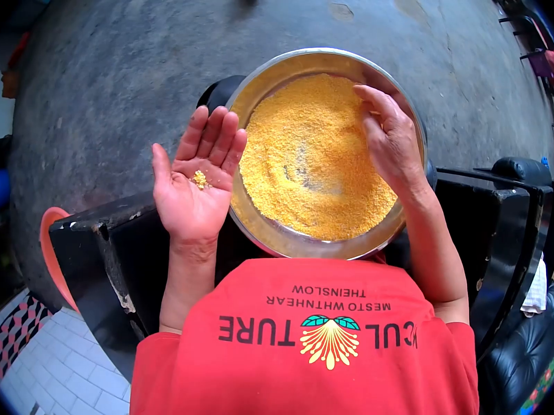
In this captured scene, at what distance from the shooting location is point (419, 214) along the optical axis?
7.49 inches

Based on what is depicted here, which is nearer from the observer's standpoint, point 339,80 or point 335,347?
point 335,347

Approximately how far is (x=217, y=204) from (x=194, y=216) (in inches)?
1.08

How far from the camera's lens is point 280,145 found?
277 mm

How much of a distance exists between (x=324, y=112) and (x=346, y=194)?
122 mm

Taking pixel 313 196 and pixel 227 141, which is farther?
pixel 313 196

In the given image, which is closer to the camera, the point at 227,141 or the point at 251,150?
the point at 227,141

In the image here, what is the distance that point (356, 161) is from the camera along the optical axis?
27.6cm

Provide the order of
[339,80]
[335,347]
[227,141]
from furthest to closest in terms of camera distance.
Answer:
[339,80], [227,141], [335,347]

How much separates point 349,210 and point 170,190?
239 millimetres

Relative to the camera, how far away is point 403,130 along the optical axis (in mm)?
175

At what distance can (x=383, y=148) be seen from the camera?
187mm

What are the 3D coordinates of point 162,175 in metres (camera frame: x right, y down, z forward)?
(-0.115, -0.032, 0.192)

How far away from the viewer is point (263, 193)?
29.1 cm

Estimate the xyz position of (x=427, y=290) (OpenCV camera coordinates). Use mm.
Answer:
(201, 110, 217)

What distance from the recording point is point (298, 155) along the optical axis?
0.28 m

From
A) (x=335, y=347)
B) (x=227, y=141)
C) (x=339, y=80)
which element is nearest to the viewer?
(x=335, y=347)

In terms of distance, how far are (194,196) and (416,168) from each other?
23.1 centimetres

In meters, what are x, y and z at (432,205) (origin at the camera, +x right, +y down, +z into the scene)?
(0.168, -0.003, 0.186)

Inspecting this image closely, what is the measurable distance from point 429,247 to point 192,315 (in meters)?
0.28

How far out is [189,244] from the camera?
0.22 metres

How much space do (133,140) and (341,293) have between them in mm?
886

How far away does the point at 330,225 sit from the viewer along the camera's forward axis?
1.007 ft
